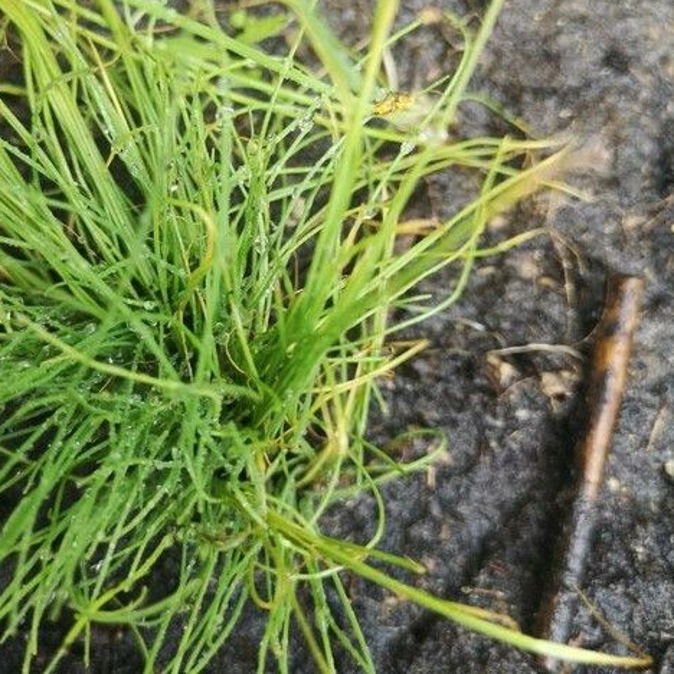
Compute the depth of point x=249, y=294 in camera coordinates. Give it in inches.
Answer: 8.6 inches.
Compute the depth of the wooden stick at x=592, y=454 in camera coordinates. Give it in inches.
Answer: 8.6 inches.
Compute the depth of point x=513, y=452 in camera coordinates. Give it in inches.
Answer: 8.8 inches.
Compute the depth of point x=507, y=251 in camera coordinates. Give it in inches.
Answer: 8.9 inches.
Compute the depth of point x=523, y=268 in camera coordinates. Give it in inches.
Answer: 8.9 inches.
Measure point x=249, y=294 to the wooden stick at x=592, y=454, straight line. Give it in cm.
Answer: 5.6 centimetres.
